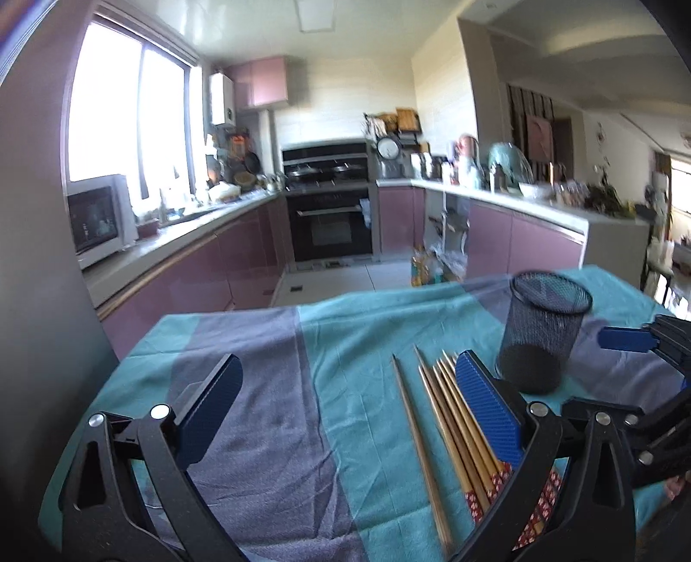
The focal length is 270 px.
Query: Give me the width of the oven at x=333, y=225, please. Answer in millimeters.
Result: 734
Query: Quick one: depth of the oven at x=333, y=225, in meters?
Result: 2.418
